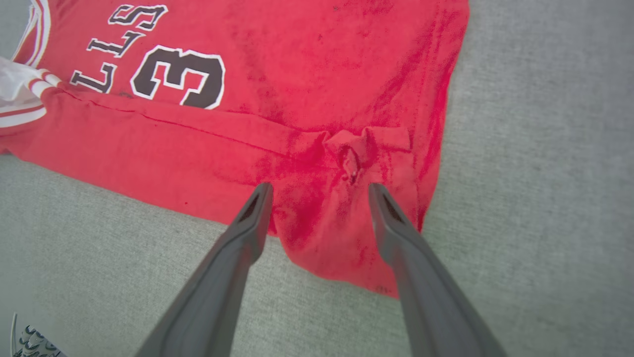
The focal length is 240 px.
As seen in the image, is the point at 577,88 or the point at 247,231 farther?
the point at 577,88

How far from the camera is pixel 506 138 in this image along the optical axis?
0.123 m

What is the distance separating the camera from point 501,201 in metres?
0.118

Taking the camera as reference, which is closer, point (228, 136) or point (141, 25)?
point (228, 136)

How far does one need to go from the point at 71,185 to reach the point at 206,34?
6.24 inches

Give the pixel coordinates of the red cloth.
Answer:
(297, 65)

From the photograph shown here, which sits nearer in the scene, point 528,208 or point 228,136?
point 528,208

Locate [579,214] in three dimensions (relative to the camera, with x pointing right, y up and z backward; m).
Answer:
(0.126, -0.019, -0.110)

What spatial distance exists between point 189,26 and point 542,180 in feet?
0.803

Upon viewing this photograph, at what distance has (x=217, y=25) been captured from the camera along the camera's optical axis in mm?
171

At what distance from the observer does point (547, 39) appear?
130 millimetres

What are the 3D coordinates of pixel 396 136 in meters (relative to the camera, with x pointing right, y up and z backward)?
(0.042, 0.020, -0.127)

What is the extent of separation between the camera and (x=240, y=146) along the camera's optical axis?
0.479ft

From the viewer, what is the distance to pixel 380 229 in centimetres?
8.9

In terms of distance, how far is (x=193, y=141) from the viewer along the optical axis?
0.509 ft

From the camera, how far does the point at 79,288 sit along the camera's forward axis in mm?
172

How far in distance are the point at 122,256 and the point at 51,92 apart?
15.3cm

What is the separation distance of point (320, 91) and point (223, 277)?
11.4 cm
